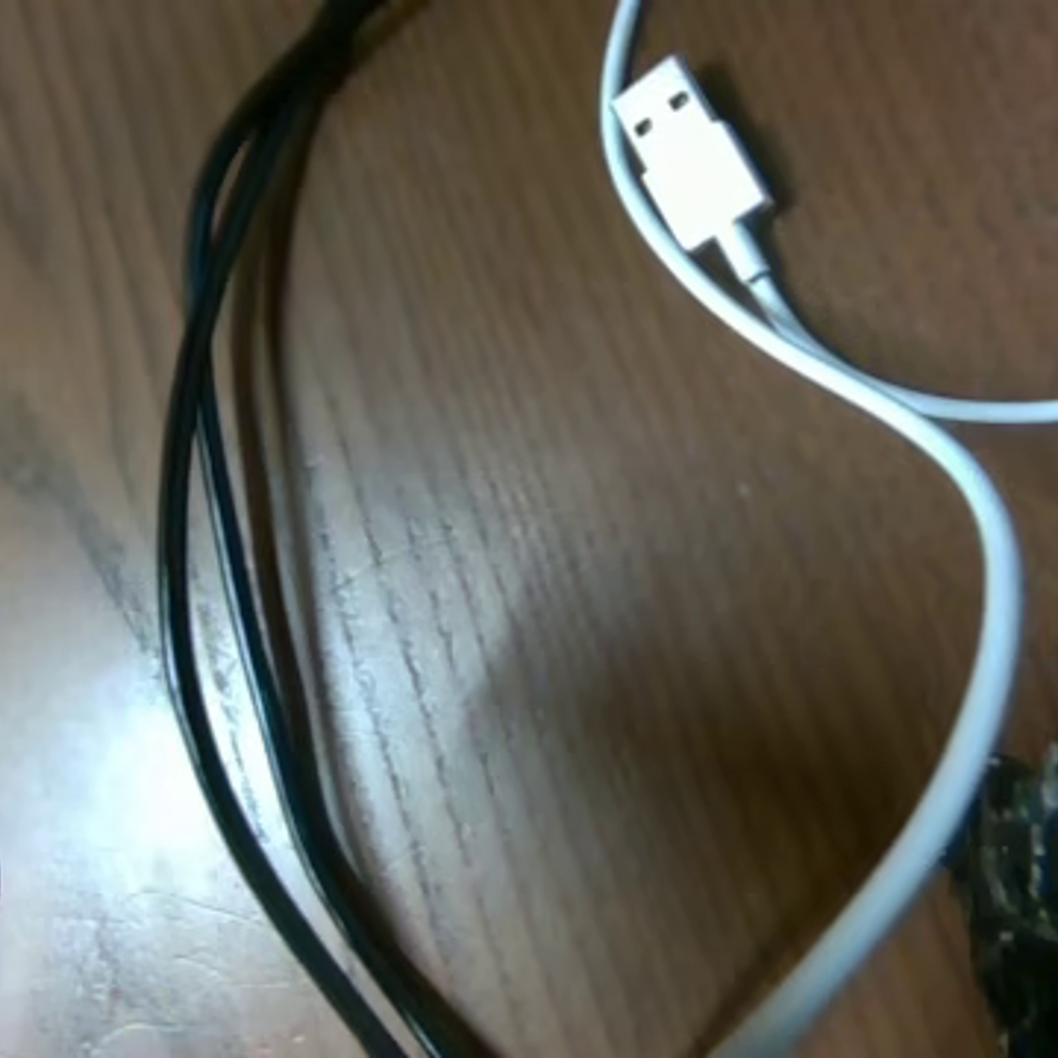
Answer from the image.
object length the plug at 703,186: 2.6 centimetres.
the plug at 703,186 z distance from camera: 13.7 centimetres.
